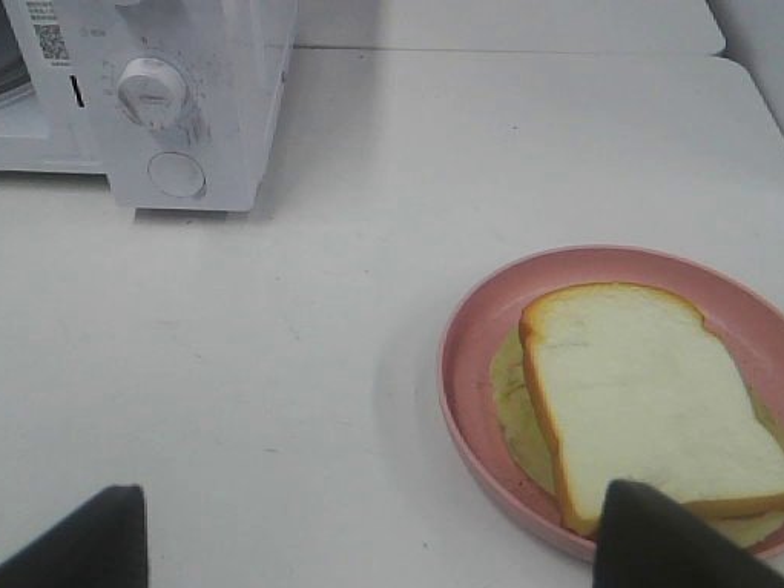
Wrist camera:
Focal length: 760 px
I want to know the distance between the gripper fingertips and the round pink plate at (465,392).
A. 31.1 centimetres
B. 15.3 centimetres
A
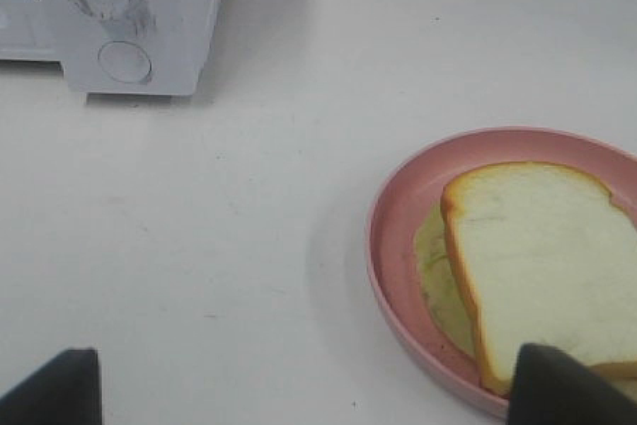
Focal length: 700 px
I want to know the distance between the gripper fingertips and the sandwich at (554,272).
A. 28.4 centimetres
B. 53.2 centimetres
A
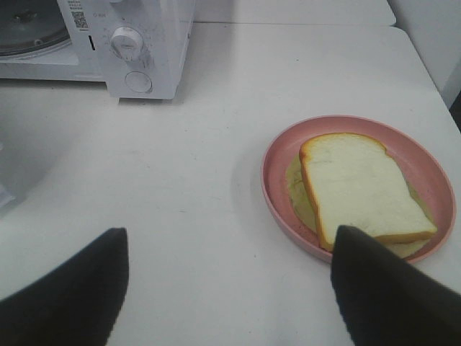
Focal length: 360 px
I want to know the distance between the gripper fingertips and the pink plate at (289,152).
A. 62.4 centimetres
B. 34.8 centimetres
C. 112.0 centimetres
B
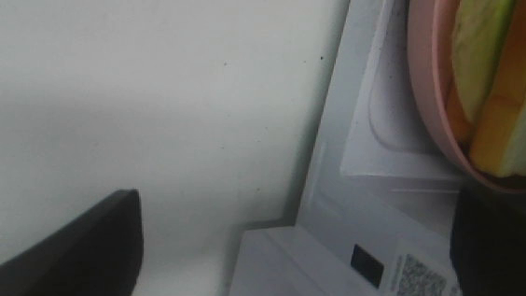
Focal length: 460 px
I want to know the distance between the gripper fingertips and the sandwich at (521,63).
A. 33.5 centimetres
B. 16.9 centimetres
B
